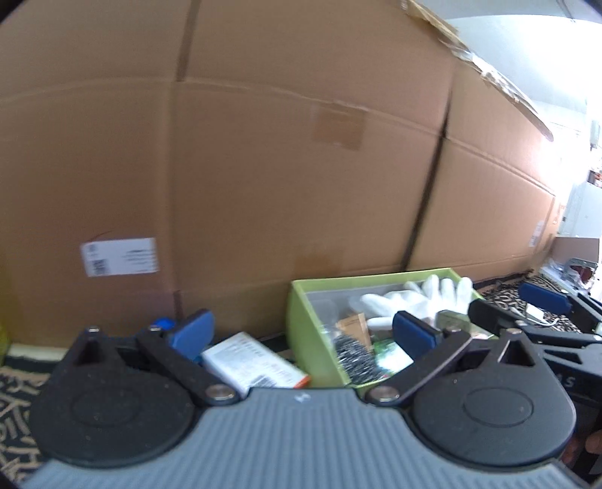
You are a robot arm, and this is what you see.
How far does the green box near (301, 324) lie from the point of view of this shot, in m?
Roughly 0.320m.

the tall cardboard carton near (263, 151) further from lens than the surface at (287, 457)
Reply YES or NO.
YES

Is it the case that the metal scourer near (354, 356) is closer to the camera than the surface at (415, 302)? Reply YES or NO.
YES

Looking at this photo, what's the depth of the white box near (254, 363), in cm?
Its depth is about 30.5cm.

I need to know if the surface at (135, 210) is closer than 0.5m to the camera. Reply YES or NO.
YES

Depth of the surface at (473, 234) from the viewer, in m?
0.477m or so.

